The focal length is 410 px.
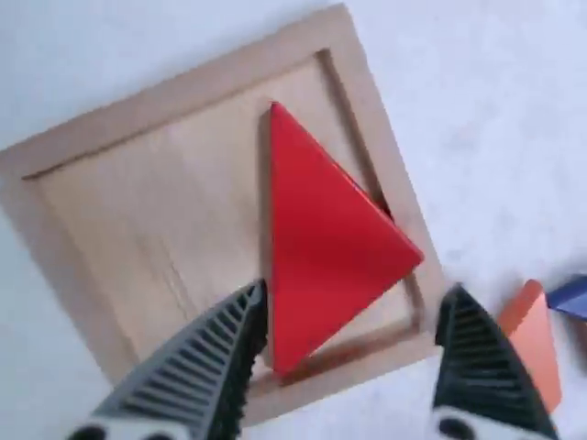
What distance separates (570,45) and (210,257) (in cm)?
13.6

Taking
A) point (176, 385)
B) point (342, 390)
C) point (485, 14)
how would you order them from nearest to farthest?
point (176, 385)
point (485, 14)
point (342, 390)

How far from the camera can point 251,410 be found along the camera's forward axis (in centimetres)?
15.9

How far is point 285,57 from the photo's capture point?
5.01 inches

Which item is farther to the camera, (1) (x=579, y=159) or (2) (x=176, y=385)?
(1) (x=579, y=159)

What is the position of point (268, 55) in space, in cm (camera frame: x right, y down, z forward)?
(-0.8, -5.0, 12.7)

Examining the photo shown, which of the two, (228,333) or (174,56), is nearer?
(228,333)

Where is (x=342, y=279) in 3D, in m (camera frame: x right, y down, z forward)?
(0.017, 0.020, 0.142)

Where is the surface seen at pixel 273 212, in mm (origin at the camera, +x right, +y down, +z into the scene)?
(-6, -3, 137)

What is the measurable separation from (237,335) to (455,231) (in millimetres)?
90

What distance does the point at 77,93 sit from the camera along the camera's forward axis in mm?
131

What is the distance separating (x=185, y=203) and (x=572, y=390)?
17.1 cm

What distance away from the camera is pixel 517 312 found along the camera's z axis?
0.15 metres

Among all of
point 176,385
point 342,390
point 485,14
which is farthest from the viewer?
point 342,390

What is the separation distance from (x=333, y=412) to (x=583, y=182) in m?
0.13

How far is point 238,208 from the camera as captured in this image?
140mm

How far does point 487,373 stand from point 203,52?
0.12 meters

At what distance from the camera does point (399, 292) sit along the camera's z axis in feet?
0.50

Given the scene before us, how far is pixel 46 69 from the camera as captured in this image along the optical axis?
12.8 cm

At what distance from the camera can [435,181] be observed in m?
0.14

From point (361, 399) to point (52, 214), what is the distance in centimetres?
13.3

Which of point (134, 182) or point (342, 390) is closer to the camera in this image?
point (134, 182)

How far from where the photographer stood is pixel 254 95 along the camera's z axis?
0.13 m
